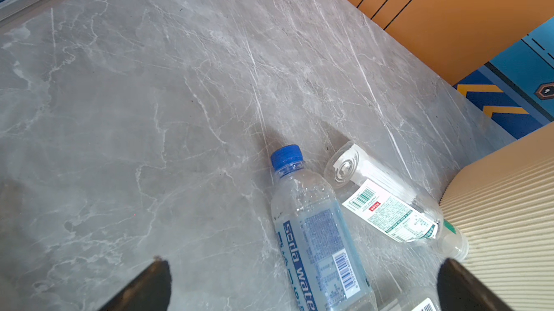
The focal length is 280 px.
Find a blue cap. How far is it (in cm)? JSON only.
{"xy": [286, 156], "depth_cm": 27.7}
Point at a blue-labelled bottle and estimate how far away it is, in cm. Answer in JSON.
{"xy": [335, 298], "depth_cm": 22.2}
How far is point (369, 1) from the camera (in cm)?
56.3
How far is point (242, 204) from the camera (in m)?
0.274
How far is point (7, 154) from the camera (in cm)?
20.8
